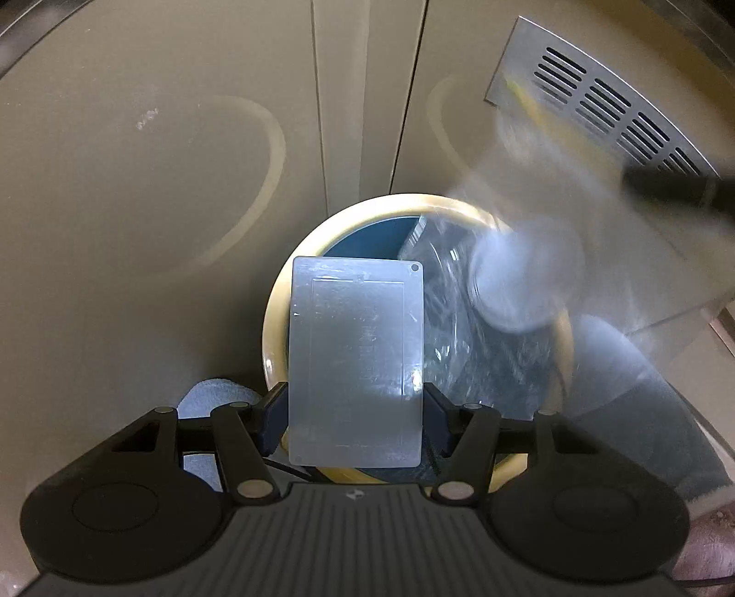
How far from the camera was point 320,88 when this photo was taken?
0.708ft

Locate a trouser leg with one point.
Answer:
(643, 404)

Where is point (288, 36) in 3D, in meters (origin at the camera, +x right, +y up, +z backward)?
(-0.040, 0.156, -0.150)

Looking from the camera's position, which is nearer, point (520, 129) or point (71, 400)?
point (71, 400)

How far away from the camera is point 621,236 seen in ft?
0.748

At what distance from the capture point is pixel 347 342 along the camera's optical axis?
0.142 meters

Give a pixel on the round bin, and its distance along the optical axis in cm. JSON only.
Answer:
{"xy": [275, 321], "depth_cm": 27.5}

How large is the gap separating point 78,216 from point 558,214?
34.0 centimetres

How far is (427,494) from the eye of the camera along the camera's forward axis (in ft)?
0.196

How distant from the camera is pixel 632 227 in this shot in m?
0.211

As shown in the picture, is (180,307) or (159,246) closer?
(159,246)

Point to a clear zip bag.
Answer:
(541, 284)

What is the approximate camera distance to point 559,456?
0.214 feet

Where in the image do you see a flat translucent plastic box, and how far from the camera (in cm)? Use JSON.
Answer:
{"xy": [355, 362], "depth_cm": 14.1}

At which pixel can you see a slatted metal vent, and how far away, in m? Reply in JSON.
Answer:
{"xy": [611, 110], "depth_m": 0.149}

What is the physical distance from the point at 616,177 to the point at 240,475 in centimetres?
28.4

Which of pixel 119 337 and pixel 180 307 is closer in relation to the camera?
pixel 119 337

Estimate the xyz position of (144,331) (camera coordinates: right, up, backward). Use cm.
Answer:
(-14.1, -1.6, -19.4)

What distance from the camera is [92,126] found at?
0.087 m

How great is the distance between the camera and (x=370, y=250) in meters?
0.348

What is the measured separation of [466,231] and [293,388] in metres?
0.253

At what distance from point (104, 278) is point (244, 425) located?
4.46 inches
